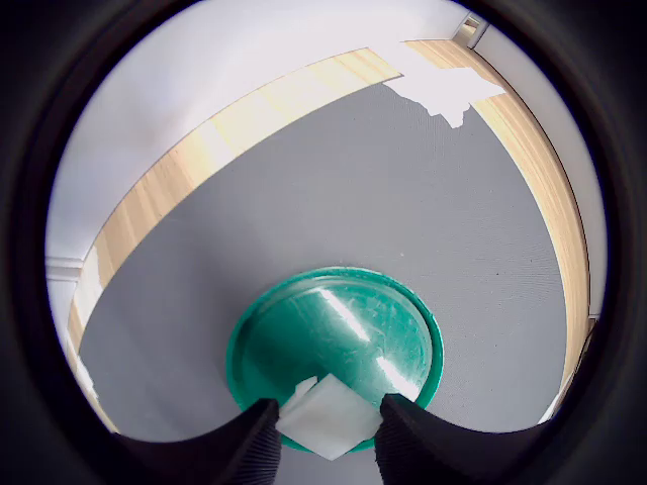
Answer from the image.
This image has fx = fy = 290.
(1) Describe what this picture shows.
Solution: A round-framed view shows dark gripper fingers around a whitish object over a round green dish-like item on a grey surface with a wood-look border.
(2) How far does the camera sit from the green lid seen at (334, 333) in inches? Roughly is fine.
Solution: 4
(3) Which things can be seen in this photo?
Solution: A round green dish-like object, a whitish object between two dark gripper fingers, a grey surface, and wood-patterned edging.
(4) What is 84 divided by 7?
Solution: 12
